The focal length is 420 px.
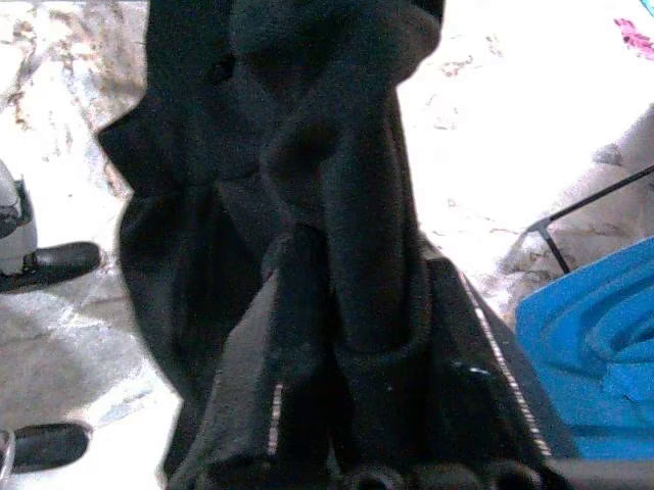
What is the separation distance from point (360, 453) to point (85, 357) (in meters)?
0.799

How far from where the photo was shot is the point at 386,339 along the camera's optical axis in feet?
0.209

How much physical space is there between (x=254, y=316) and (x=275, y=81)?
1.51 inches

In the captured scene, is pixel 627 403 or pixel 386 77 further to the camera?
pixel 627 403

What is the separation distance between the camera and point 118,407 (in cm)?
70.9

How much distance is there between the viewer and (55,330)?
0.719 meters

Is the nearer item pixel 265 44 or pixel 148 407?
pixel 265 44

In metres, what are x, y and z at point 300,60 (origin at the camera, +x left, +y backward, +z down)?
(0.004, -0.064, -0.028)

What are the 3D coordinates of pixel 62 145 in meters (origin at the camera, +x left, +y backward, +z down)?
(0.542, -0.850, -0.195)

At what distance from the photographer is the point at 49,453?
2.087 ft

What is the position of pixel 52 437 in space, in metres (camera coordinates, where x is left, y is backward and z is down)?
(0.428, -0.647, 0.309)

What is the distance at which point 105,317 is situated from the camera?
0.753 meters

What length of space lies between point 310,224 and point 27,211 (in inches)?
23.18

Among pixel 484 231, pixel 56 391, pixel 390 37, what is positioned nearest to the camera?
pixel 390 37

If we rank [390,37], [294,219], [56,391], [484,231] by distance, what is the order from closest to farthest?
[390,37] < [294,219] < [56,391] < [484,231]

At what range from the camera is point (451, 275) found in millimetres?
70

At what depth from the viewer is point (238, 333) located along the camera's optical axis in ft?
0.211

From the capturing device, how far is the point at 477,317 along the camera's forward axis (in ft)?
0.207

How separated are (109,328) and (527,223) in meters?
1.109

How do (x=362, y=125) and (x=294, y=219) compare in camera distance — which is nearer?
(x=362, y=125)

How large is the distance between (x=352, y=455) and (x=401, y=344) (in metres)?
0.019

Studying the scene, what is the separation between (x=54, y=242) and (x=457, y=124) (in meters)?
1.103

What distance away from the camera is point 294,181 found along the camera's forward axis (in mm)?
73
